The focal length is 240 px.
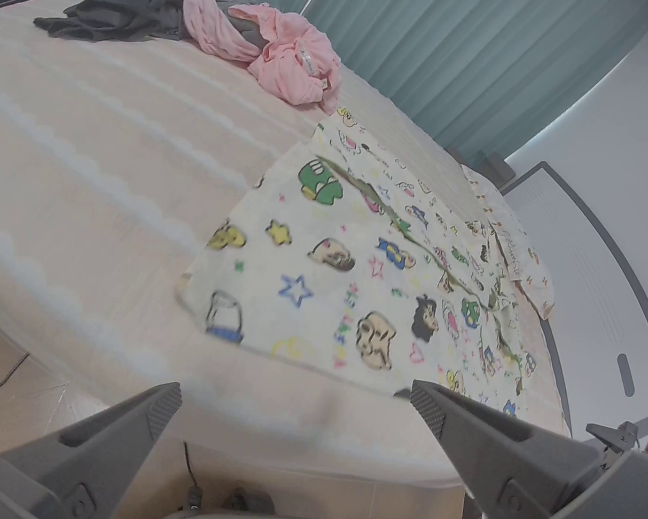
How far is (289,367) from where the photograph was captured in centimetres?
14.1

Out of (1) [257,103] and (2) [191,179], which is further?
(1) [257,103]

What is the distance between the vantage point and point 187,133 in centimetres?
18.8

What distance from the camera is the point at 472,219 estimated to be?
71.7 centimetres

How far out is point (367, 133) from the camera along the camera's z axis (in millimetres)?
437

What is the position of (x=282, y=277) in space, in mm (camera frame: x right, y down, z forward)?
(-29, 13, 170)

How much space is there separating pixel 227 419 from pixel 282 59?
45.5cm

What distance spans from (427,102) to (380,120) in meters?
1.033

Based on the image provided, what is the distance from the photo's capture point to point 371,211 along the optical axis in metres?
0.285

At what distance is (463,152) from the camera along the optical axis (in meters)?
1.598

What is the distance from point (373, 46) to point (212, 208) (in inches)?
63.09

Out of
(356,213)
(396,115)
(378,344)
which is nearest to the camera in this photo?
(378,344)

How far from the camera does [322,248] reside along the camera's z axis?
0.666 feet

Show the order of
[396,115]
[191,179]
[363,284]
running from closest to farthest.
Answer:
[191,179], [363,284], [396,115]

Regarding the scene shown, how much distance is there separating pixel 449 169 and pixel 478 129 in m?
0.862

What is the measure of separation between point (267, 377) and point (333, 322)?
0.214 ft

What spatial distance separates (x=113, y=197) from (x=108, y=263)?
49mm

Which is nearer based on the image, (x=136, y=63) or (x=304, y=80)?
(x=136, y=63)

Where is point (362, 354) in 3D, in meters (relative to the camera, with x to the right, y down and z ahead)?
(0.030, 0.072, 0.179)

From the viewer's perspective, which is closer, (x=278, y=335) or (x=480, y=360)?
(x=278, y=335)

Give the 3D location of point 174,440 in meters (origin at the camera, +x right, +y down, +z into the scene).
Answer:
(-0.071, 0.089, 0.088)

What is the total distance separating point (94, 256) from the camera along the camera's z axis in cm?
10.0

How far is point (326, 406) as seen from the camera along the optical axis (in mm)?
146
